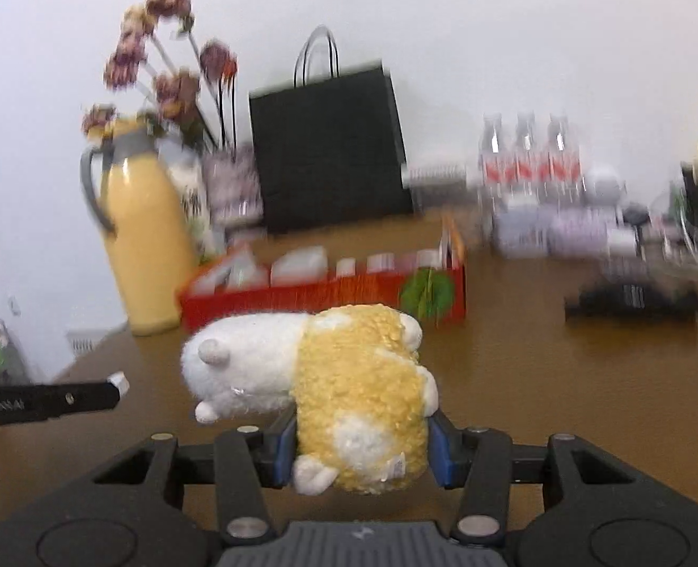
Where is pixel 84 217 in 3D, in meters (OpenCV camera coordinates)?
(-0.749, -0.203, 0.931)

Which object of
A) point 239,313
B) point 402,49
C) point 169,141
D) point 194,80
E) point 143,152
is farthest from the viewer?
point 169,141

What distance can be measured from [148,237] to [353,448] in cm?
49.8

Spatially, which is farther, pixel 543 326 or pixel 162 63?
pixel 162 63

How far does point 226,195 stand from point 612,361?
638 millimetres

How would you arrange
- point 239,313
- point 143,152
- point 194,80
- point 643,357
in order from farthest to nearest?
point 194,80, point 143,152, point 239,313, point 643,357

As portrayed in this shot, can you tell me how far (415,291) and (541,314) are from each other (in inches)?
5.36

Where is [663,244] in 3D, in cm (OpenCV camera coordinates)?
(50.7, -7.6, 49.1)

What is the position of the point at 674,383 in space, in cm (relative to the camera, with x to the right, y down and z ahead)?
(25.7, 7.3, 22.6)

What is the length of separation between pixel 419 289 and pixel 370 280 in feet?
0.160

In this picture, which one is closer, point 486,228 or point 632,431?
point 632,431

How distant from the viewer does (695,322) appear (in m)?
0.291

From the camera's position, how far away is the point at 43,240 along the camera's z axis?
3.319 ft

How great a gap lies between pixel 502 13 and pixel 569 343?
59.3 centimetres

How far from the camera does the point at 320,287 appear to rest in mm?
396

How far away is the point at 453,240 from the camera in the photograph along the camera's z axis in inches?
17.70

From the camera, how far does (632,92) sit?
0.525m

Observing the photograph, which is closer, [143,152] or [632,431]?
[632,431]

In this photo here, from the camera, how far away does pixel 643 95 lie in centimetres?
51.9

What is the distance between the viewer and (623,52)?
501 mm

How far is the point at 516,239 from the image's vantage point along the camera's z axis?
0.571m

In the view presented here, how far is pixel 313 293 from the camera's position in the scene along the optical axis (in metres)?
0.400

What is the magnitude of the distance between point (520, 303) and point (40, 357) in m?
1.718
